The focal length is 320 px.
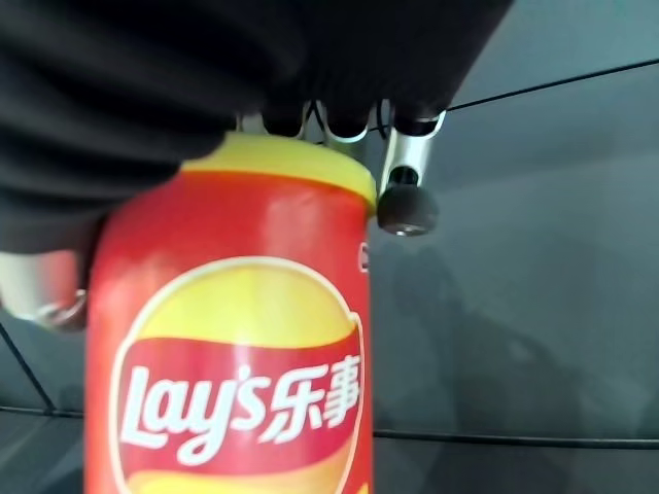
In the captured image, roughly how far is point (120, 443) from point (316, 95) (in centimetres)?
7.9

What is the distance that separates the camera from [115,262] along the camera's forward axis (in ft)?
0.211

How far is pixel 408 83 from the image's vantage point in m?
0.065

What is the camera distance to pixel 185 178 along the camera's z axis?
63 millimetres

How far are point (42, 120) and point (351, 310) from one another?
0.060 meters

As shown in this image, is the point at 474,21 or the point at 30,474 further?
the point at 30,474

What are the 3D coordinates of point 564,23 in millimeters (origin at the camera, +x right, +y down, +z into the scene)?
(96, -92, 123)

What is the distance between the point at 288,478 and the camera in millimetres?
63

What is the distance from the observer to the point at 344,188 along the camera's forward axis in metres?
0.072

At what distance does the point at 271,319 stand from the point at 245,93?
40 millimetres

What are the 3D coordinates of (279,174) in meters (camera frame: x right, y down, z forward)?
(-0.007, -0.017, 0.064)

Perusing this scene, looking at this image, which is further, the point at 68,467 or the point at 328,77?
the point at 68,467

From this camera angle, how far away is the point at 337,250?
71 mm

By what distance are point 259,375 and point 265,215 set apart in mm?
30

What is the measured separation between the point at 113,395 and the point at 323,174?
61 mm

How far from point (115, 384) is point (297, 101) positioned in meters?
0.070

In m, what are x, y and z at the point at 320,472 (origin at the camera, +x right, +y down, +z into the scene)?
(0.001, 0.042, 0.066)

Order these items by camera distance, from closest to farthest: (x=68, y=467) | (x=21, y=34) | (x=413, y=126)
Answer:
(x=21, y=34)
(x=413, y=126)
(x=68, y=467)

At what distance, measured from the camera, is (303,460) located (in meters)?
0.064

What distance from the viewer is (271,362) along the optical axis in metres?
0.062

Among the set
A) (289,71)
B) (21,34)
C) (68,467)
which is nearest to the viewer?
(21,34)

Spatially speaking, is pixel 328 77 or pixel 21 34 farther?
pixel 328 77

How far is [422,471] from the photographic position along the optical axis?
0.696ft
